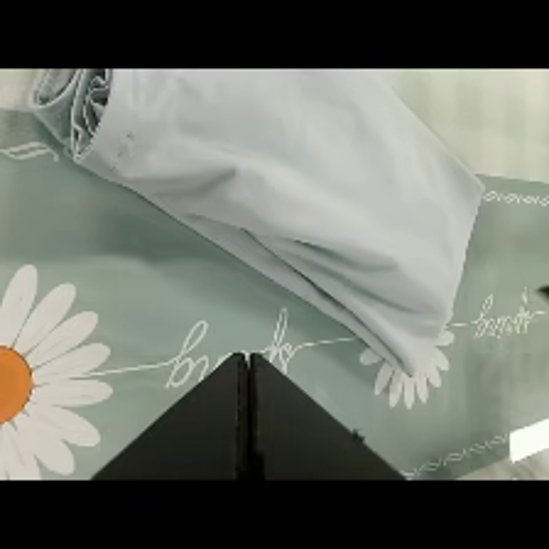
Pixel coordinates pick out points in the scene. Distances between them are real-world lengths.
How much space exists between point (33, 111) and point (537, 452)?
0.551 meters

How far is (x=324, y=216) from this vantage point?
1.347 ft

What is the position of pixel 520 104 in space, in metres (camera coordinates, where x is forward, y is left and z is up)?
(0.576, -0.259, 0.176)

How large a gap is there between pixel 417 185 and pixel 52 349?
1.039ft

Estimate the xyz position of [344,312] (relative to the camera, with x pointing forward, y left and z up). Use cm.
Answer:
(42.0, -6.3, -2.0)

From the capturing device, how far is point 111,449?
1.013ft

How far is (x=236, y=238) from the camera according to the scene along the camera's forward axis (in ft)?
1.191

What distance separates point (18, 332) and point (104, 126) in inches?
4.57

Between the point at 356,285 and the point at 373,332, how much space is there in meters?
0.040

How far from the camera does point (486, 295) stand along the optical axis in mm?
534

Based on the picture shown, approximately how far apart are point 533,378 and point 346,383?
0.267 m

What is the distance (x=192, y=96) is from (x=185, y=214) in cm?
7.0

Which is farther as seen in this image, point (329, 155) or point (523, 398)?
point (523, 398)

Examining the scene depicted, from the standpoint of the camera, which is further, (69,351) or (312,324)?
(312,324)

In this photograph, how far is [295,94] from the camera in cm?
39.6

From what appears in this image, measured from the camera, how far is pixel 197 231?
0.346 m

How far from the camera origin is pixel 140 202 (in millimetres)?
324

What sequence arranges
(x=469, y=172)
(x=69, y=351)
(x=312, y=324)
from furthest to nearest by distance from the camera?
(x=469, y=172), (x=312, y=324), (x=69, y=351)

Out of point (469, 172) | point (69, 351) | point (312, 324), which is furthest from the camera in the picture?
point (469, 172)

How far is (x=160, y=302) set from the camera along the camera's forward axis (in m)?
0.329

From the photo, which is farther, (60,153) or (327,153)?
(327,153)

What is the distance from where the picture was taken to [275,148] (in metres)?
0.385

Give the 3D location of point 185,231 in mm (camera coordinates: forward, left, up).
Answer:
(340, 41, 30)
